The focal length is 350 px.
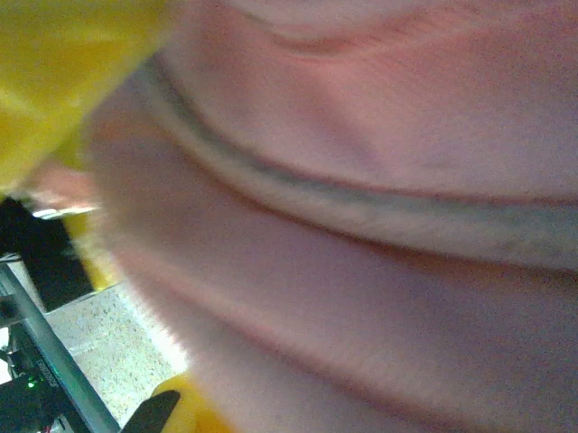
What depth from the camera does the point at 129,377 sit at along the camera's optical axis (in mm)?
272

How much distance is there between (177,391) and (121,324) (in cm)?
24.0

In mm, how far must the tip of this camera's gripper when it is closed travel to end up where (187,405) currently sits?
39

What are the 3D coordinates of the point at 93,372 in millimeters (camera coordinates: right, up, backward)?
(-175, -136, -312)

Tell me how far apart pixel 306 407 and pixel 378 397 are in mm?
12

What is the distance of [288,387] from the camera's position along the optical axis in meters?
0.063

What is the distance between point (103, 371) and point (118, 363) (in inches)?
1.28

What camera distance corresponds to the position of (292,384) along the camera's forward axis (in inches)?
2.51

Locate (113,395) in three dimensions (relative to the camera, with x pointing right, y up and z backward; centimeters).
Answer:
(-14.8, -14.7, -29.3)

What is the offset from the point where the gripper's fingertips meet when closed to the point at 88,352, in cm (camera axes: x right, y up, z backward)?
(-18.2, -8.4, -22.1)

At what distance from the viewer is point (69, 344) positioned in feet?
1.112

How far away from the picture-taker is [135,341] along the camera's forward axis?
259mm

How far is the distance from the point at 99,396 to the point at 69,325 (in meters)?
0.074

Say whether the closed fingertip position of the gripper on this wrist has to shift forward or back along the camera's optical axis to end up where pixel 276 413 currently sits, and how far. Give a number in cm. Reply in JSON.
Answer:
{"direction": "back", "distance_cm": 3.6}

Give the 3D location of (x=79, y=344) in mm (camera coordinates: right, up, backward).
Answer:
(-195, -115, -324)

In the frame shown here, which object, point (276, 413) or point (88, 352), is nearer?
point (276, 413)

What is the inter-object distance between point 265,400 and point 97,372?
315mm

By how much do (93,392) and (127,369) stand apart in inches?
3.29

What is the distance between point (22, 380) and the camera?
363 millimetres

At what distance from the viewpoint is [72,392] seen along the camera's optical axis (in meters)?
0.347

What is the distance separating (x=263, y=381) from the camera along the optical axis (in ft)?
0.220

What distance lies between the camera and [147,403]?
60 mm
